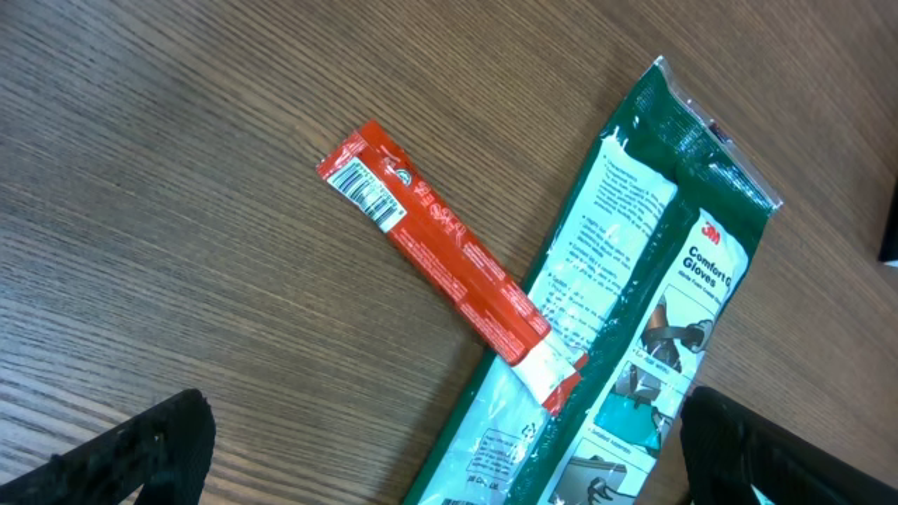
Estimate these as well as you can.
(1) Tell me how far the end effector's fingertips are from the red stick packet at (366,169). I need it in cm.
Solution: 12.5 cm.
